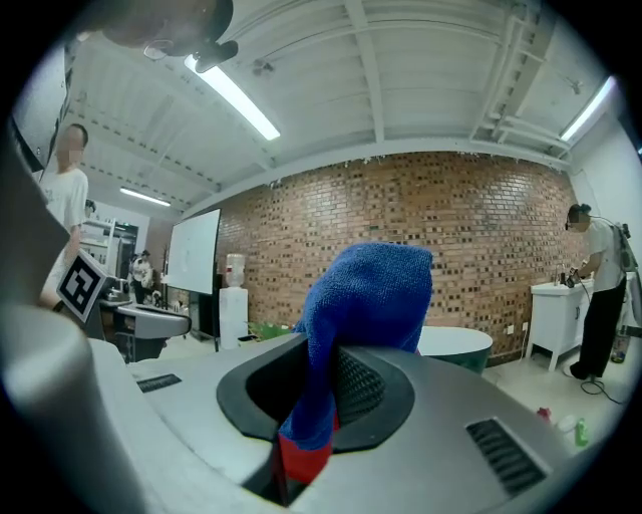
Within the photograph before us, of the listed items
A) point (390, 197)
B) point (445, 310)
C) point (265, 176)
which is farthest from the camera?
point (265, 176)

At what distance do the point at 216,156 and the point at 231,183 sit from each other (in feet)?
2.490

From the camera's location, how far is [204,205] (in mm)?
3401

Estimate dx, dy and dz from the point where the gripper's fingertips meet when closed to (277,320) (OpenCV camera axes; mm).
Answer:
(-558, 844, 1914)

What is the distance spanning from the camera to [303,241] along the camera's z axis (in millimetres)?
2033

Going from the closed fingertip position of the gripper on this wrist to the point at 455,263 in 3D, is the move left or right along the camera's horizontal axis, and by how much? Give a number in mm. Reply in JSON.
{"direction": "right", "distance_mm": 1516}

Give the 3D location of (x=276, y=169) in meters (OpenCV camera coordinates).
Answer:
(-0.741, -1.595, 2.478)

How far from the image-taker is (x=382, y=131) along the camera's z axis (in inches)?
65.47

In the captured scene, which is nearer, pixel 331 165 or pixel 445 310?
pixel 445 310

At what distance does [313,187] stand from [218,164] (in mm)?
2247

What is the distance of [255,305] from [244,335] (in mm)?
509

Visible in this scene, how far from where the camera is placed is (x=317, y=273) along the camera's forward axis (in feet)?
6.199

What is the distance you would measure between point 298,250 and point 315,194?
84.2cm

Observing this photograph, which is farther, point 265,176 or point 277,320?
point 265,176

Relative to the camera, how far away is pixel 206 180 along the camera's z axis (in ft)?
9.737

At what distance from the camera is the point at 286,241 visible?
214.1 centimetres

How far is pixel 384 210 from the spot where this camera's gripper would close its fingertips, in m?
1.878

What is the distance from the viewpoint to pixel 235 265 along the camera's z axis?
6.962 feet

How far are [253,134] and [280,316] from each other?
2862mm

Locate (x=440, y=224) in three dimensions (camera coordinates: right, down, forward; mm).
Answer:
(1400, -373, 1426)

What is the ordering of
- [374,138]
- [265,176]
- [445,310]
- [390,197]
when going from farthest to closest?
[265,176]
[374,138]
[390,197]
[445,310]

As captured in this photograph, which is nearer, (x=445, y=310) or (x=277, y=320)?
(x=445, y=310)

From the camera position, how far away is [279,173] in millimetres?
2427

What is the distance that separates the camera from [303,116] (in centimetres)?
169.0

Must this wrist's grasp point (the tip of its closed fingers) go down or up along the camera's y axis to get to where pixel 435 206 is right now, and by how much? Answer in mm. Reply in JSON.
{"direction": "up", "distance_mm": 649}

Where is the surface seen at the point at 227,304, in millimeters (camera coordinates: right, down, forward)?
(-1275, 672, 1920)

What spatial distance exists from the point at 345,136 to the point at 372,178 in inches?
37.18
